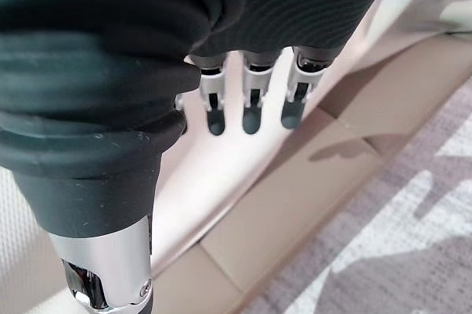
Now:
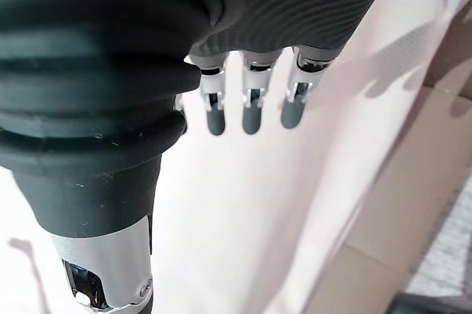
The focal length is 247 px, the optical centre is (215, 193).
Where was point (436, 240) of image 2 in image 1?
[310, 286]
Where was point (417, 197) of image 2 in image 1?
[283, 214]
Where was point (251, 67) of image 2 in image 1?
on the gripper
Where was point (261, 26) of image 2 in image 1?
on the gripper
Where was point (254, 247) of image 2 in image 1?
hidden
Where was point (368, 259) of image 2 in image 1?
[211, 265]
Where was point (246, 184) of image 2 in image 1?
hidden
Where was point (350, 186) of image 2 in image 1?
[207, 165]
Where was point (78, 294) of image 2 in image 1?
on the gripper
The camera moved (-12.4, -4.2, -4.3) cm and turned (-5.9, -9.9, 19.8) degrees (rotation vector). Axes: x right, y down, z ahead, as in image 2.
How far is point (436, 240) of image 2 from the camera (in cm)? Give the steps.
Match in image 1: (310, 286)
Lens distortion: small
Corrected for the turn = (310, 286) rotated by (5.9, 9.9, -19.8) degrees = (383, 219)
Parallax in x = 383 - 436 = -53 px
Pixels from centre = 383 - 215 = 168 px
Depth = (focal length × move right - pixels from centre × move ahead) / parallax = (247 × (-12.4) - 168 × (-4.3)) / (-53) = (-3062.8 - (-722.4)) / (-53) = -2340.4 / (-53) = 44.2 cm
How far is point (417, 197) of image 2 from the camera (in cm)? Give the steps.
Match in image 1: (283, 214)
Lens distortion: small
Corrected for the turn = (283, 214) rotated by (5.9, 9.9, -19.8) degrees = (330, 156)
Parallax in x = 330 - 417 = -87 px
Pixels from centre = 330 - 215 = 115 px
Depth = (focal length × move right - pixels from centre × move ahead) / parallax = (247 × (-12.4) - 115 × (-4.3)) / (-87) = (-3062.8 - (-494.5)) / (-87) = -2568.3 / (-87) = 29.5 cm
